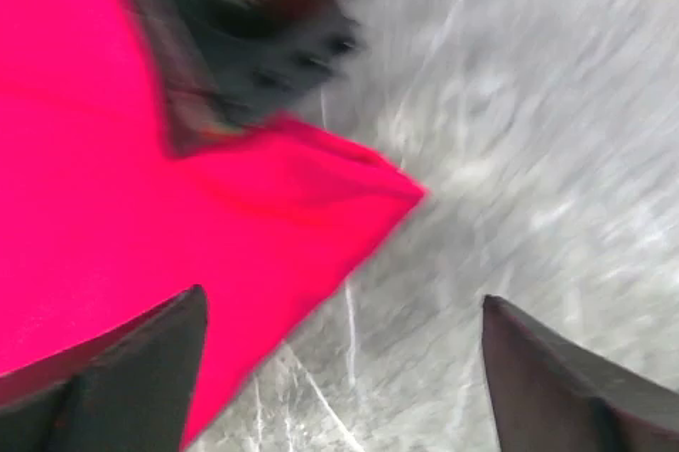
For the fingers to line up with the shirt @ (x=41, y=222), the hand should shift 5.6 inches to the left.
